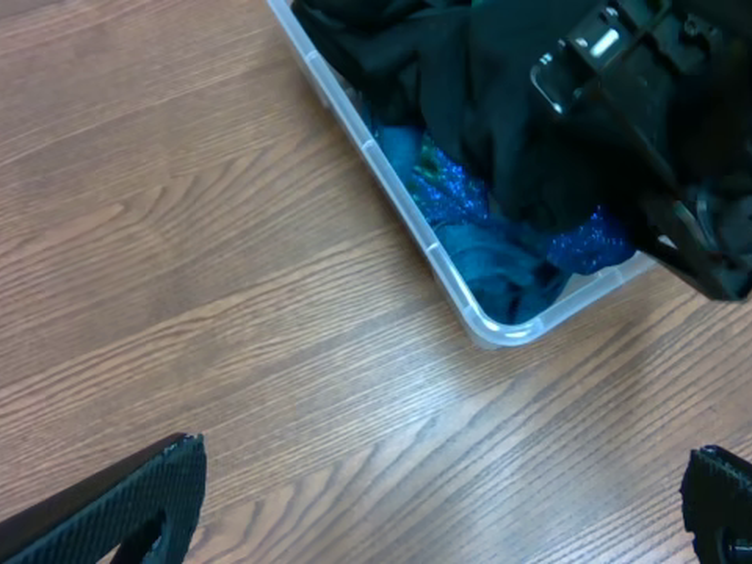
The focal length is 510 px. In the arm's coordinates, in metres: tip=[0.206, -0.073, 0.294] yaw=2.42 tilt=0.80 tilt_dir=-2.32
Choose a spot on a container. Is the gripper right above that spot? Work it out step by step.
Container: at (494, 336)
Where the gripper would land: (431, 462)
Offset right in the picture ≈ 0.033 m
Offset up in the picture ≈ 0.066 m
Picture right, in the arm's axes = (cos(yaw), sin(yaw)) = (cos(2.42), sin(2.42)) = (-0.751, 0.661)
Picture up, in the arm's axes = (-sin(yaw), cos(yaw)) = (-0.661, -0.751)
Move = offset right · picture right + offset up · picture up = 0.033 · (-0.751, 0.661) + 0.066 · (-0.661, -0.751) = (-0.068, -0.028) m
Target = tip + move = (0.206, -0.073) + (-0.068, -0.028) = (0.138, -0.101) m
Distance to move = √((-0.068)² + (-0.028)²) = 0.074 m
Lined up (within 0.02 m)? 0.074 ≥ 0.02, so no
